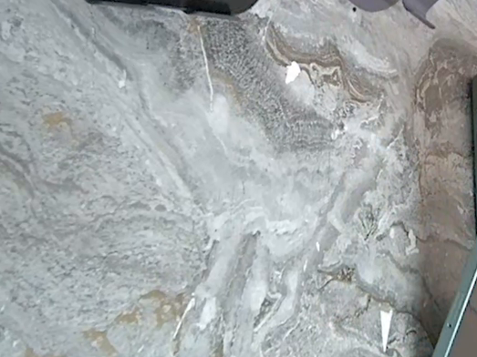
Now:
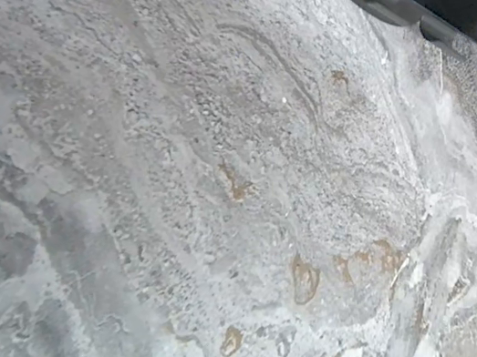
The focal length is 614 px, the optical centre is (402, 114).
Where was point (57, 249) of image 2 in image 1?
out of view
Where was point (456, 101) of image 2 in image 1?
[234, 102]
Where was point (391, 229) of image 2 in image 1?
[164, 274]
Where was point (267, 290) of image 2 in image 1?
out of view
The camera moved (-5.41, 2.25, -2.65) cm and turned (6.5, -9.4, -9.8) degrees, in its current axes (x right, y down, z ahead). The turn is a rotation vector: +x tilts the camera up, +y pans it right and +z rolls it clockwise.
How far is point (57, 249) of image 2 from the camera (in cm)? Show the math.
In image 1: out of view, so can't triangulate
Depth by eye ≈ 16.2 cm
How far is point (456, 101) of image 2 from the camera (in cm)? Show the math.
In image 1: (234, 102)
Lens distortion: small
Corrected for the turn = (234, 102) rotated by (-6.5, 9.4, 9.8) degrees = (336, 152)
Disparity in x = 336 − 456 = -120 px
Pixels from centre = 336 − 402 = -66 px
Depth = (focal length × move right − pixels from centre × move ahead) ÷ disparity = (614 × (-5.41) − (-66) × (-2.65)) ÷ (-120) = (-3321.74 − 174.9) ÷ (-120) = -3496.64 ÷ (-120) = 29.1 cm
